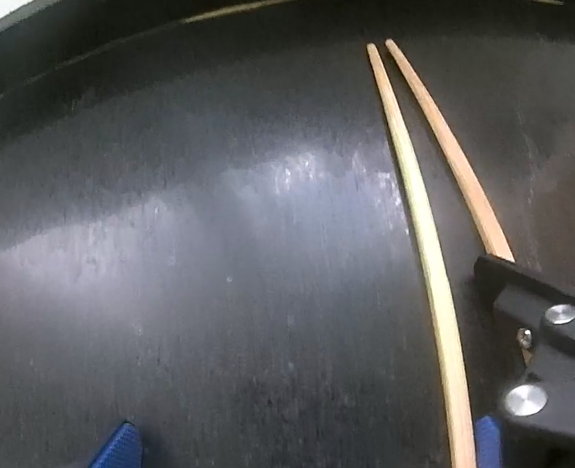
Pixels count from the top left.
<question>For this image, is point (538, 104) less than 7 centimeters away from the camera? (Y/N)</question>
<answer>N</answer>
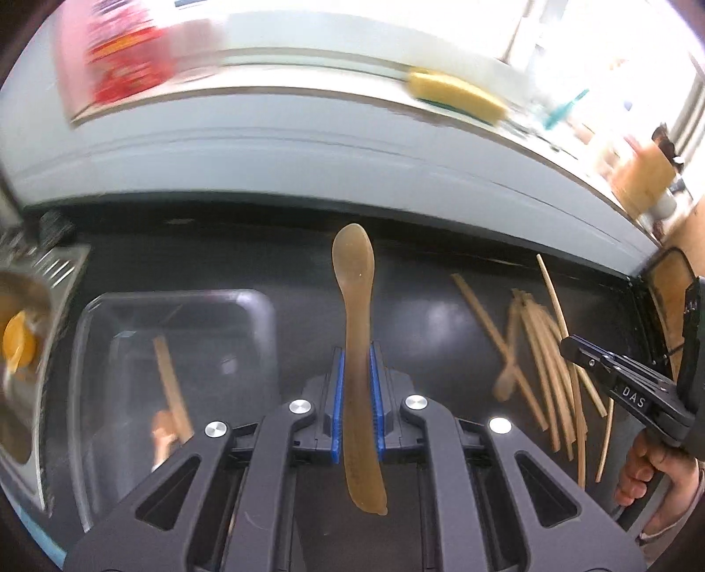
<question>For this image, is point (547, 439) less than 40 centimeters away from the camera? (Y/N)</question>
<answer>Y</answer>
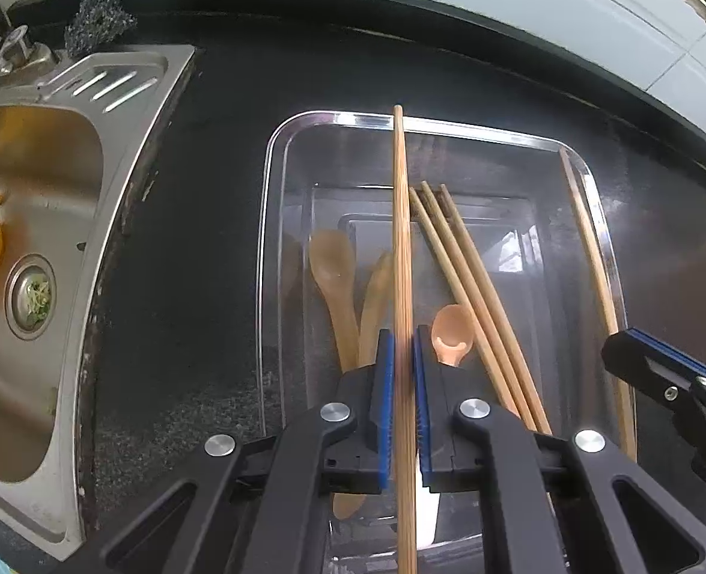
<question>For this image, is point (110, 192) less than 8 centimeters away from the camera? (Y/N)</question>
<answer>N</answer>
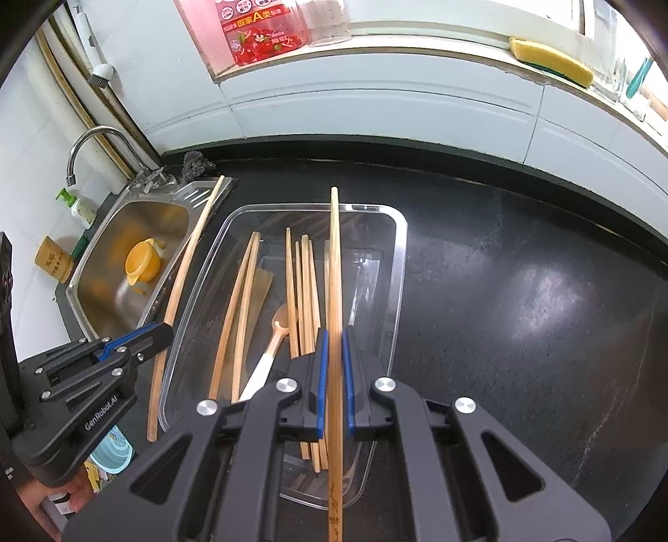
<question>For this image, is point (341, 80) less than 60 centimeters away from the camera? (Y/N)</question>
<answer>Y</answer>
